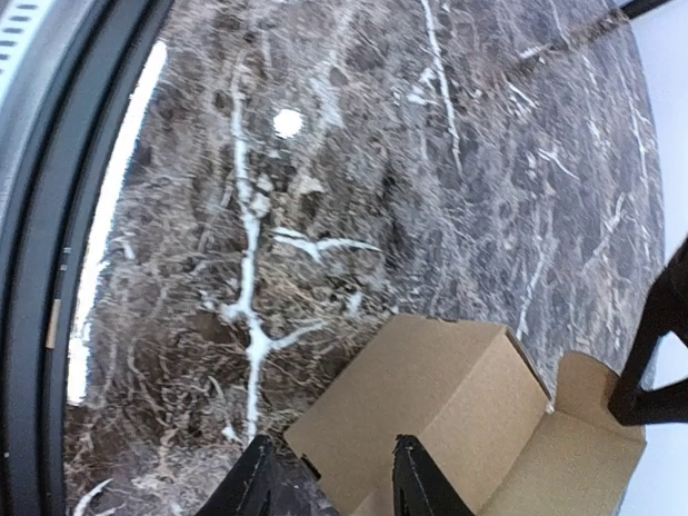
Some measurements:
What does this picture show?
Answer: It shows an open brown cardboard box on a dark marble-patterned surface, with black gripper parts at the edges of the view.
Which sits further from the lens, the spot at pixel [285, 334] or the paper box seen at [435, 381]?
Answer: the spot at pixel [285, 334]
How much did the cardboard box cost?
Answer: Can't tell from the photo.
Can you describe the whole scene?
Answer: A brown cardboard box with an open flap sits on a glossy brown and grey marbled surface with white veins. Black gripper parts reach in from the bottom and right edges, and a dark-edged metallic object runs along the left side. Bright light reflects off the shiny surface.
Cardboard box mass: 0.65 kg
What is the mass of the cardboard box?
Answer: The cardboard box has a mass of 0.65 kg.
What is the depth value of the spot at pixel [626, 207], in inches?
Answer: 16.0 in
